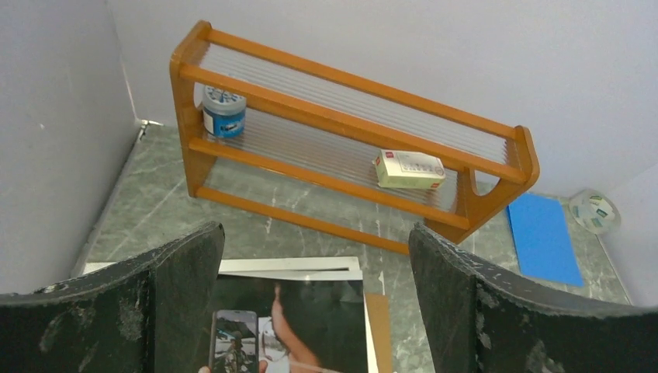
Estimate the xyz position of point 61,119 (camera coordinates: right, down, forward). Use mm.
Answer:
(-365, -95, 453)

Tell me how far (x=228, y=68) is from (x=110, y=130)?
0.960 feet

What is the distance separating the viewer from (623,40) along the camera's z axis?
1.837 ft

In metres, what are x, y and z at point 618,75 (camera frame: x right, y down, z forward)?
(0.536, -0.208, 0.612)

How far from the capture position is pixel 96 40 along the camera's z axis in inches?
20.13

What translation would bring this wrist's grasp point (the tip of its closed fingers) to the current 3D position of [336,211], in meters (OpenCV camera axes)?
(0.023, 0.031, 0.549)

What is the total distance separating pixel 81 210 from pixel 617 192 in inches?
47.76

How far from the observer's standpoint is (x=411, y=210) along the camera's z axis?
55.0cm

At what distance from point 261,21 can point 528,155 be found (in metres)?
0.458

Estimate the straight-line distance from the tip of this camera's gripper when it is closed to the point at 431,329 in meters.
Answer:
0.062

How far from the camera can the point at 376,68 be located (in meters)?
0.616

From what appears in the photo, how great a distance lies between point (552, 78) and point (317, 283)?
22.70 inches

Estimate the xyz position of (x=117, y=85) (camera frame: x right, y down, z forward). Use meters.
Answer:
(-0.384, -0.188, 0.604)

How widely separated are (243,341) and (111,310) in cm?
49.5

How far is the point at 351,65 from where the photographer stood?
0.612 meters

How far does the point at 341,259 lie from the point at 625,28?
614 mm

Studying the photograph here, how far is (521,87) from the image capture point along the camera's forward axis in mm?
638

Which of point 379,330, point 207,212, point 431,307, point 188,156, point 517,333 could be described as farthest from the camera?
point 207,212

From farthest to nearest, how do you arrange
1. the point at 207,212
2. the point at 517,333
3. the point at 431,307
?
1. the point at 207,212
2. the point at 431,307
3. the point at 517,333

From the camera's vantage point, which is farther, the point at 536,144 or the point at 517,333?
the point at 536,144

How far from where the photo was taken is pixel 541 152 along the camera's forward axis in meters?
0.776

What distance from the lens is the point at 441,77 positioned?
24.66 inches

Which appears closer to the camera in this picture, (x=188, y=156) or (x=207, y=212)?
(x=188, y=156)

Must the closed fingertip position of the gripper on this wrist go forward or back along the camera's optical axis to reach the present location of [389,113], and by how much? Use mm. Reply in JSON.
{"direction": "forward", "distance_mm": 318}

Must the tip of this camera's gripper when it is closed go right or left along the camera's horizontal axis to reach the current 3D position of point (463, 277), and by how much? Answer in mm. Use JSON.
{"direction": "right", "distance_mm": 42}

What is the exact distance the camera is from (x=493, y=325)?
0.237ft

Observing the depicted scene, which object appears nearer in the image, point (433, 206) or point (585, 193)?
point (433, 206)
